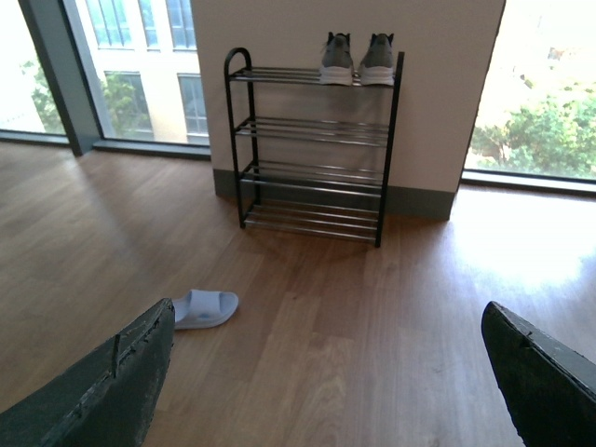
Input: Range to the point at <383, 191> (centimetres)? Round it.
Output: roughly 113 centimeters
Input: Compared with the point at <421, 255>, is the point at <96, 389> farther from the camera? Yes or no?
Output: no
Input: Using depth, how far is the point at <383, 191> from the point at <372, 386> (centimetres)? Round it.
Output: roughly 59 centimeters
Input: Does the camera see the point at <549, 114> from a shorter distance than the point at <142, 270>? Yes or no?
Output: no
Input: What distance is the point at <372, 386> from the camera at (centimetres)? Round it.
Output: roughly 73 centimeters
Input: How much distance separates the camera from the point at <490, 292> (centimetres)? Round it.
Output: roughly 96 centimeters
